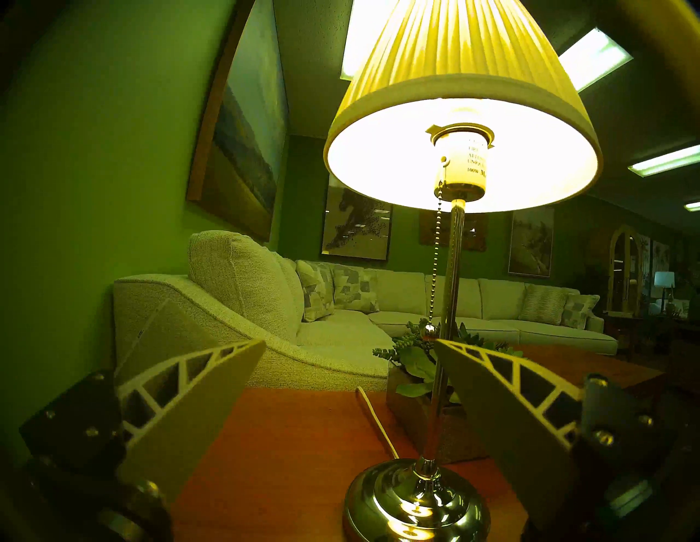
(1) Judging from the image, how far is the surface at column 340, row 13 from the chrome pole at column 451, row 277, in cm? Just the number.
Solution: 193.3
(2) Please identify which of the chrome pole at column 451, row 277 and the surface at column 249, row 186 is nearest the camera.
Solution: chrome pole at column 451, row 277
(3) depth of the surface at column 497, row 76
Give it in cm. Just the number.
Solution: 11.6
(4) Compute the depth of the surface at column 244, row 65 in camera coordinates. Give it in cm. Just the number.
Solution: 98.5
